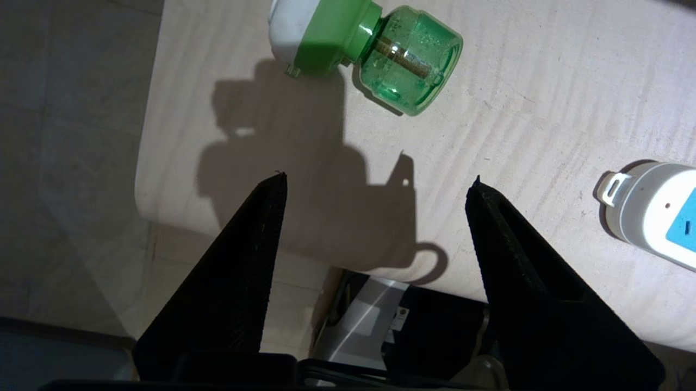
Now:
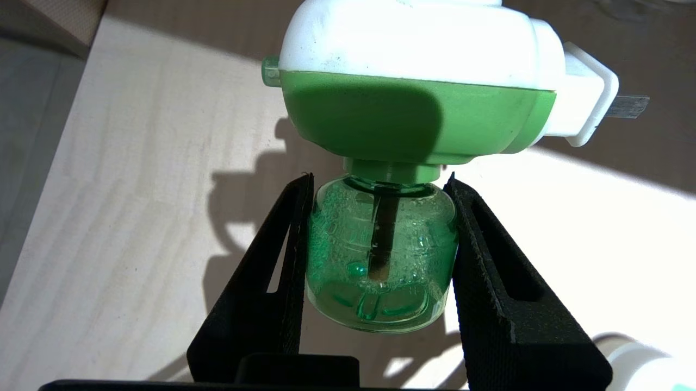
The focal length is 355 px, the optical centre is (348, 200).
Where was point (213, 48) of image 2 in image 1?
out of view
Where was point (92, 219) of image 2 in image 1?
[205, 49]
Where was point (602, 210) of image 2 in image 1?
[664, 52]
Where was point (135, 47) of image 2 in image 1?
out of view
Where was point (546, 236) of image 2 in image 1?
[606, 76]
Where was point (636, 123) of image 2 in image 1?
out of view
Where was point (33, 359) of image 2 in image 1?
[174, 168]
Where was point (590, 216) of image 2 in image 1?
[651, 58]
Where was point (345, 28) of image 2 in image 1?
out of view
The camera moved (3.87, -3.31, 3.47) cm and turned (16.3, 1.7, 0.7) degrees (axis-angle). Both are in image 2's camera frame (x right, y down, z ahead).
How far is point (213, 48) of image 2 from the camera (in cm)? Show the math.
Match in image 1: out of view, so can't triangulate
Depth ≈ 17.8 cm
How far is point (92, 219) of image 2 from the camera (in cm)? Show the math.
Match in image 1: (205, 49)
Lens distortion: small
With the camera's turn undone = (205, 49) rotated by (-16.3, -1.7, -0.7) degrees = (202, 159)
Shift in x = 202 − 92 = 110 px
Pixels from centre = 202 − 348 = -146 px
Depth = (focal length × move right − pixels from centre × move ahead) ÷ shift = (355 × 3.87 − (-146) × 3.47) ÷ 110 = (1373.85 − (-506.62)) ÷ 110 = 1880.47 ÷ 110 = 17.1 cm
